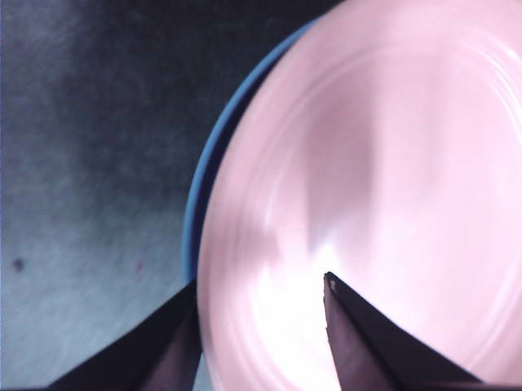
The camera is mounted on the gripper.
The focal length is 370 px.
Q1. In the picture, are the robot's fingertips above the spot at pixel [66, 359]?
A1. Yes.

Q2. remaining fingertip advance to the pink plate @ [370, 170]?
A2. 3.5 cm ahead.

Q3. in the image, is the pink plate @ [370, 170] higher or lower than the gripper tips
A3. The pink plate @ [370, 170] is higher in the image.

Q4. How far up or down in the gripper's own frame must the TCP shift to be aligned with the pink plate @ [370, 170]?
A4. Move the gripper 2.9 cm up.

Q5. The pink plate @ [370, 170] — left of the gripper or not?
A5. No

